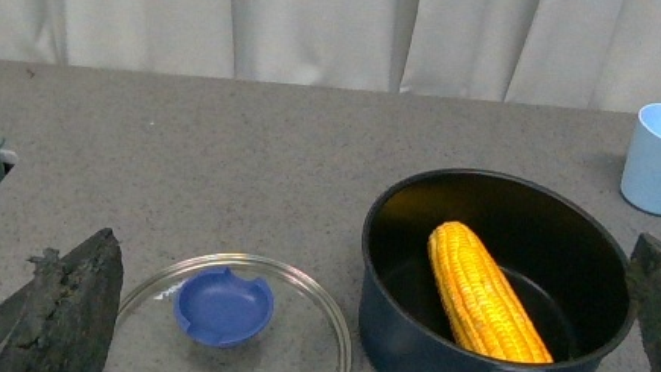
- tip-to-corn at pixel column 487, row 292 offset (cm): right 10, down 21 and forward 20
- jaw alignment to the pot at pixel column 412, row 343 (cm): right 5 and down 20
